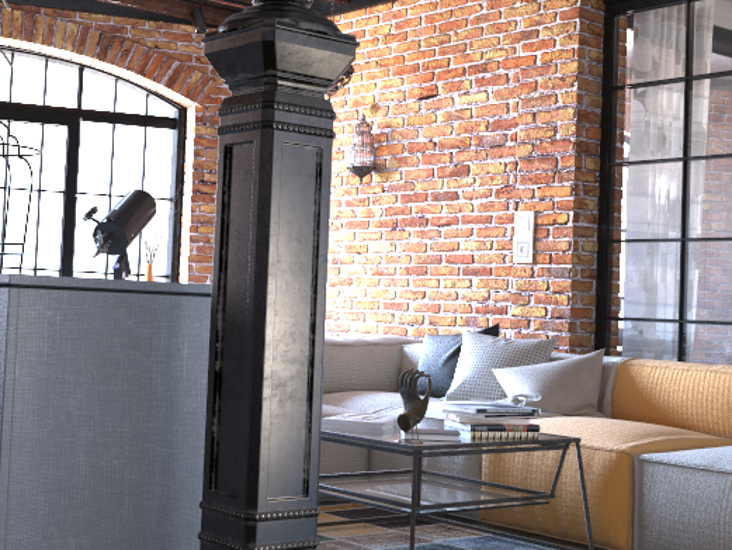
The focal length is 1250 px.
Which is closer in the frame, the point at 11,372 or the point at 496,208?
the point at 11,372

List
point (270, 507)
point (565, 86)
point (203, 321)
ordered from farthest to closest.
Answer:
point (565, 86), point (203, 321), point (270, 507)

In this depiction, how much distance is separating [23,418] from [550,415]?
3.37 m

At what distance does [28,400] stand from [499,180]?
4.57 meters

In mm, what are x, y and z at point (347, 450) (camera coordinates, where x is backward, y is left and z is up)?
(-5257, 78, -736)

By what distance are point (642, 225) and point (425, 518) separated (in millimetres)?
2008

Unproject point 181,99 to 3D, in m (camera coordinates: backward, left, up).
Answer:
(-8.22, 1.23, 1.17)

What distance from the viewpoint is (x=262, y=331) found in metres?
2.02

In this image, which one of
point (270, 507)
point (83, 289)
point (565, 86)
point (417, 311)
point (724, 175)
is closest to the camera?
point (270, 507)

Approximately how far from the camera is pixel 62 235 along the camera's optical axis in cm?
811

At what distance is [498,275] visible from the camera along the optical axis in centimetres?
641

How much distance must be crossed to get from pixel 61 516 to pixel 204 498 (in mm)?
261

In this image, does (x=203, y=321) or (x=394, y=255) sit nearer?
(x=203, y=321)

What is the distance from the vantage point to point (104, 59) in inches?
313

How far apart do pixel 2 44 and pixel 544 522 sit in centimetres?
502

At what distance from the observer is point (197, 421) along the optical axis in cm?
232

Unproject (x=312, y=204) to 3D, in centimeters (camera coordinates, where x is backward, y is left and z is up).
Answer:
(-209, 9, 12)

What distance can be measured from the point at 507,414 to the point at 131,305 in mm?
2104

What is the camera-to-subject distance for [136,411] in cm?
224

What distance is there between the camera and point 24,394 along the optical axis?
209 centimetres

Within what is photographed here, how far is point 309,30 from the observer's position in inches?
80.6

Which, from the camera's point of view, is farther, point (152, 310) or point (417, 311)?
point (417, 311)

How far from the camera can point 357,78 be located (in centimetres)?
732
